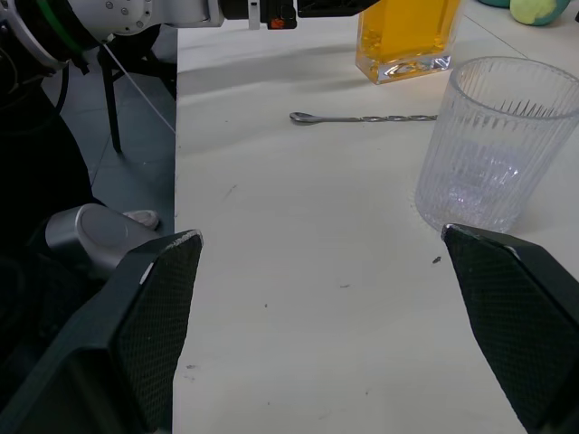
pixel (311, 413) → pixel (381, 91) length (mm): 306
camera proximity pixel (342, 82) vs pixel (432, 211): pixel (432, 211)
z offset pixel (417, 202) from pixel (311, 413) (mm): 84
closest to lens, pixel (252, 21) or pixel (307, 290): pixel (307, 290)
